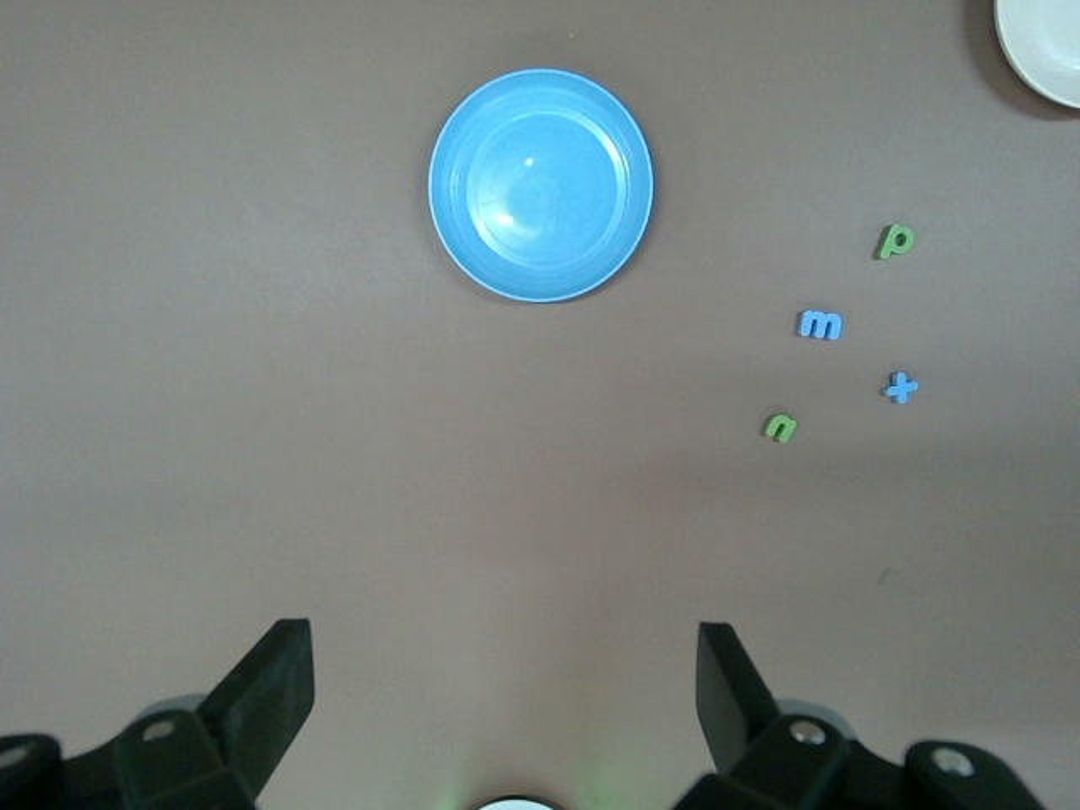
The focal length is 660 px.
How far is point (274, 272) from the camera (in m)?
0.62
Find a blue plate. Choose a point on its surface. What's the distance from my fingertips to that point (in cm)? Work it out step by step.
Where the fingertips would meet: at (504, 659), depth: about 16.4 cm
Blue plate: at (540, 183), depth: about 59.7 cm
Forward = object depth - fingertip depth = 59.7 - 16.4 = 43.3 cm
Right of the fingertips: about 0.6 cm
Down from the fingertips: about -27.2 cm
Distance = sqrt(forward^2 + right^2 + down^2) = sqrt(43.3^2 + 0.6^2 + (-27.2)^2) = 51.1 cm
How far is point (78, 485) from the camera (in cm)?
66.1
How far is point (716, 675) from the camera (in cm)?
13.2
